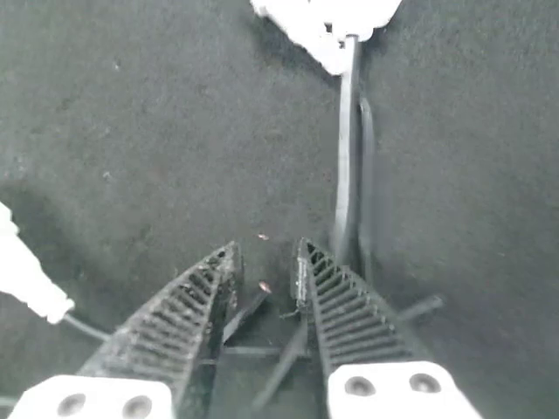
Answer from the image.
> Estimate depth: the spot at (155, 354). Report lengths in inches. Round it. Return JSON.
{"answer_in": 3}
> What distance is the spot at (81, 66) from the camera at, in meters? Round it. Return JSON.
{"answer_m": 0.14}
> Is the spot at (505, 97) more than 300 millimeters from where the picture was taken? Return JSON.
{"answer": false}
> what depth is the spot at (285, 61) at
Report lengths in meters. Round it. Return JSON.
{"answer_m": 0.15}
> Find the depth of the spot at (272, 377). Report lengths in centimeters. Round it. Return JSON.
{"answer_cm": 14}
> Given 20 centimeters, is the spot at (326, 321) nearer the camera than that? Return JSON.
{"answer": true}
